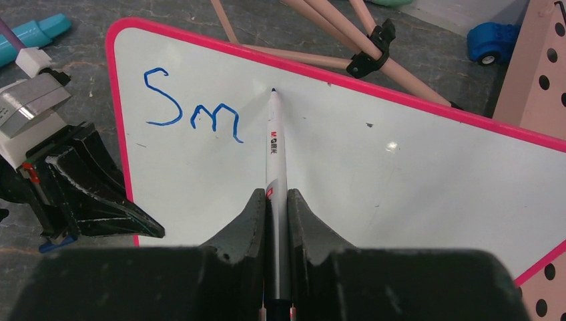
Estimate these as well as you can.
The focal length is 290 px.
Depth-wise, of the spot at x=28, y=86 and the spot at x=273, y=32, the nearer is the spot at x=28, y=86.
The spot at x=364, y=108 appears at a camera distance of 18.2 centimetres.
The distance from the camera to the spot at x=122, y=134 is 23.8 centimetres.
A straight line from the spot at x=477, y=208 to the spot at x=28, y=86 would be 33.2 centimetres long.
